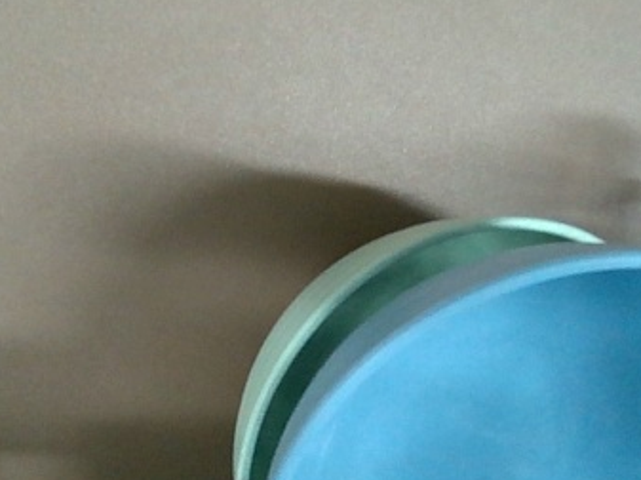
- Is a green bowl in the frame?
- Yes
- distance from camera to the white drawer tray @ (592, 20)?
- No white drawer tray in view, so I can't say.
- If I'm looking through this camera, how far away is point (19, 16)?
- About 18.5 cm
